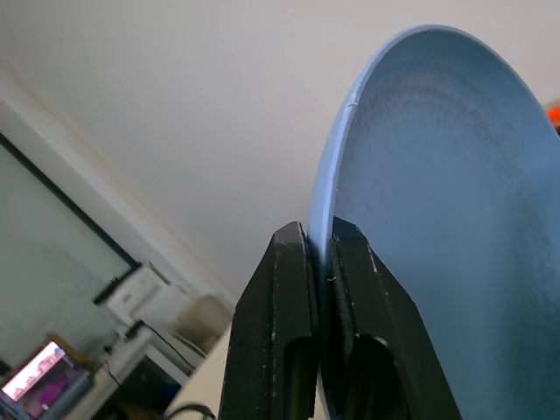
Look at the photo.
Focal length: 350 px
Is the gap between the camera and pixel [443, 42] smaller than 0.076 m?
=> nope
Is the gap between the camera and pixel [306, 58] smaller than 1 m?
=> yep
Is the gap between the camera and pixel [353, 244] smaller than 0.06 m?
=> nope
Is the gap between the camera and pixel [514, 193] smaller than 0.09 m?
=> nope
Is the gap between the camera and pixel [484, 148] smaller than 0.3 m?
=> yep
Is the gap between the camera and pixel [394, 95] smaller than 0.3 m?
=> yep
